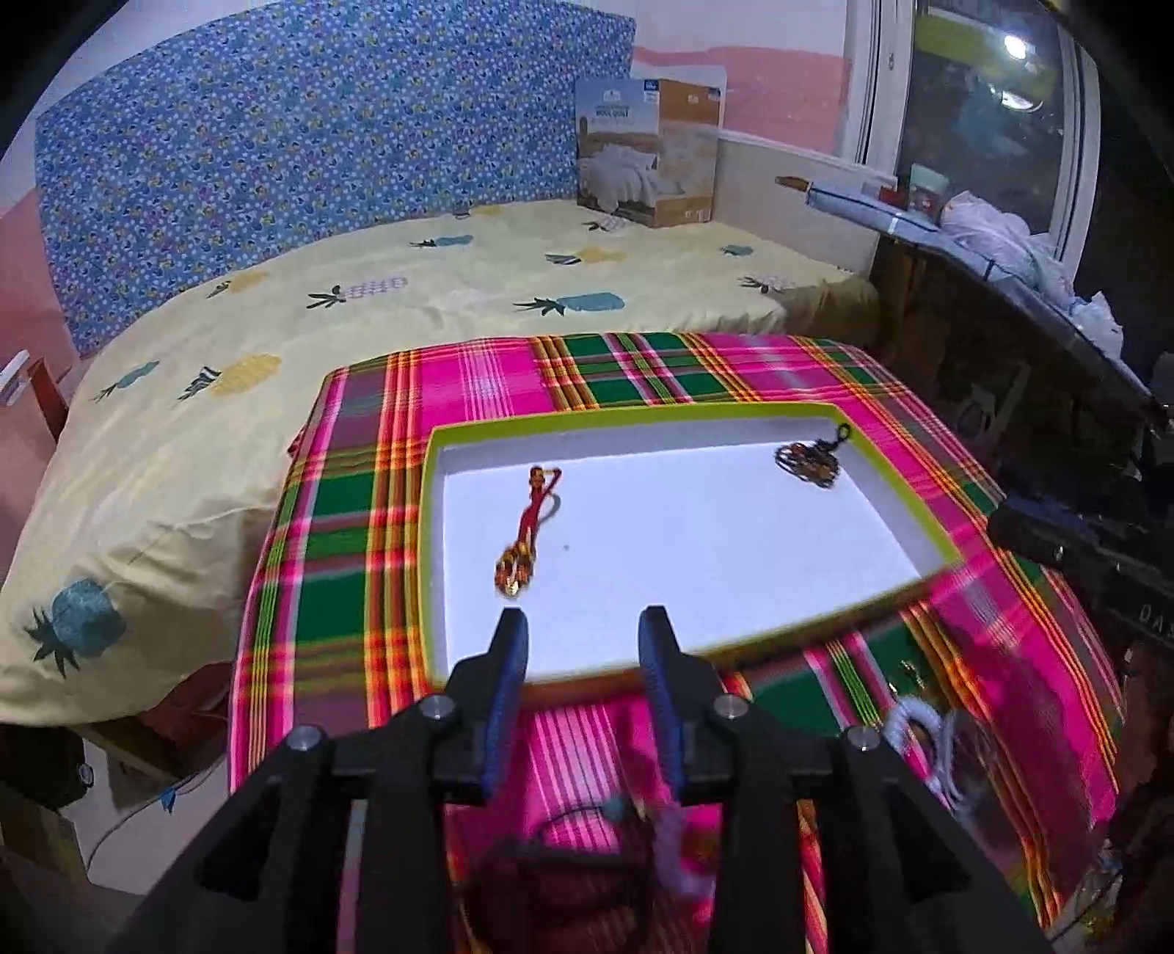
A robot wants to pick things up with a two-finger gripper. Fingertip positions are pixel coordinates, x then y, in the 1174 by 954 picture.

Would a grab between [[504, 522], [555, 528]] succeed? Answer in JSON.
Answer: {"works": true}

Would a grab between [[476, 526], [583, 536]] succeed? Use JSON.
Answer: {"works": true}

